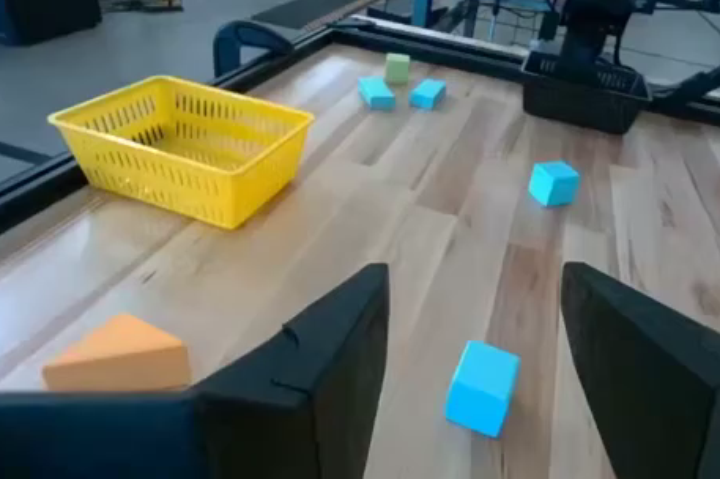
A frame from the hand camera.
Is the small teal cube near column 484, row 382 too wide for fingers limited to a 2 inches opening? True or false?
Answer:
false
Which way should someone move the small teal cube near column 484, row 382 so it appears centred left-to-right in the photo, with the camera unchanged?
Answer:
left
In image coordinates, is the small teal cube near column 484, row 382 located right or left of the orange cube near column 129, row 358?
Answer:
right
